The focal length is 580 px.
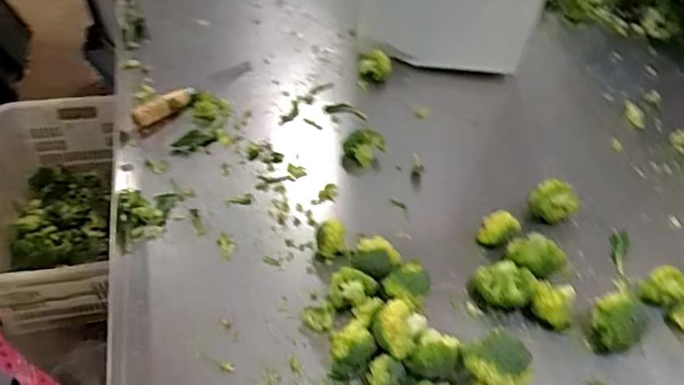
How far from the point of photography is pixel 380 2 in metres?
0.816

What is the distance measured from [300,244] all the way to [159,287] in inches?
6.26

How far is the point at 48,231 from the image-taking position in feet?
4.796

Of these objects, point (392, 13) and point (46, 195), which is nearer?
point (392, 13)

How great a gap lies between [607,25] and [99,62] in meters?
1.410

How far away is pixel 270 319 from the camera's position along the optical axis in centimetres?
60.2

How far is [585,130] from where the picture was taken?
2.677ft

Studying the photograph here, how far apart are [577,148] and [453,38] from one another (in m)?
0.234

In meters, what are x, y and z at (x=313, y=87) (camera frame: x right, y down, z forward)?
(-0.041, -0.153, 0.847)

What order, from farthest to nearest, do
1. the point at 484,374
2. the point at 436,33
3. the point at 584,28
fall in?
the point at 584,28 → the point at 436,33 → the point at 484,374

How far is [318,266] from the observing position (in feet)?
2.154

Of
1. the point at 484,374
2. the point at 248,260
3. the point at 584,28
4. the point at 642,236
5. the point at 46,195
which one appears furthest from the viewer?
the point at 46,195

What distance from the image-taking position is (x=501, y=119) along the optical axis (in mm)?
821

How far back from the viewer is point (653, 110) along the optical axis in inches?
35.65

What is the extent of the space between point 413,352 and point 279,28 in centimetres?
58.2

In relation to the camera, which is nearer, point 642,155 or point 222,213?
point 222,213

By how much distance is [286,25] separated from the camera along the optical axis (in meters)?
0.937

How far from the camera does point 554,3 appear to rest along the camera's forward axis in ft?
3.462

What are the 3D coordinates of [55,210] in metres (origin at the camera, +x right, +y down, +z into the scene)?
(-0.751, 0.048, 1.527)

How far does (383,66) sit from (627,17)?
1.702 feet

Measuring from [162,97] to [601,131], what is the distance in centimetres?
61.5

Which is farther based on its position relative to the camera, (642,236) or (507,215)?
(642,236)

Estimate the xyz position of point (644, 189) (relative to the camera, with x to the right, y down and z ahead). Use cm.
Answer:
(40.5, -0.4, 77.9)
